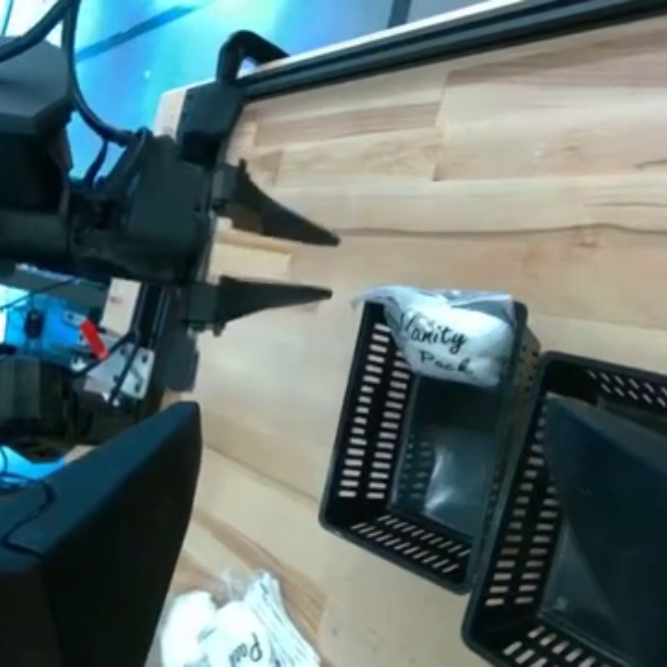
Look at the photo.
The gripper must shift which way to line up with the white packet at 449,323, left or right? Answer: Right
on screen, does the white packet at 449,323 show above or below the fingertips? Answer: Above
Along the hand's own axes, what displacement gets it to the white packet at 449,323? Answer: Right by 5.3 cm, down by 5.4 cm, forward by 20.8 cm
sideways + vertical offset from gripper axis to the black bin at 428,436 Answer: Right by 5.5 cm, down by 15.0 cm
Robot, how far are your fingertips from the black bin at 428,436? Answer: 30.1 cm
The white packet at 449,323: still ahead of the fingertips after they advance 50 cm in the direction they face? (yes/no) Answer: No
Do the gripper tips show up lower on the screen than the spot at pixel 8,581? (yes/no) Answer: No
